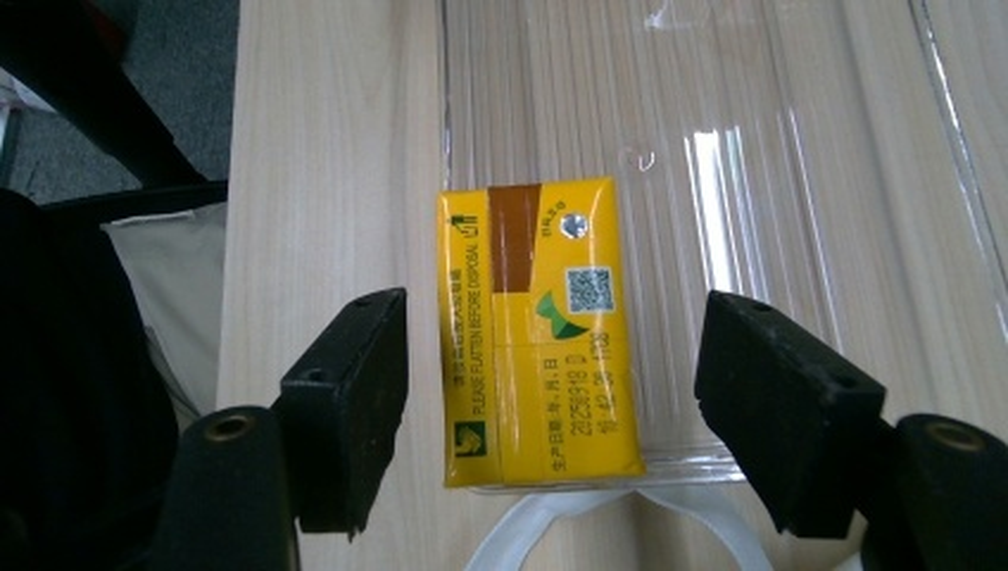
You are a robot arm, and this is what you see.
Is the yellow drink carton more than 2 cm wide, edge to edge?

yes

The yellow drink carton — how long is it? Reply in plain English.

The real-world length of the yellow drink carton comes to approximately 6.2 cm.

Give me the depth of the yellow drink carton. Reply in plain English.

The yellow drink carton lies at roughly 10.6 cm from the camera.

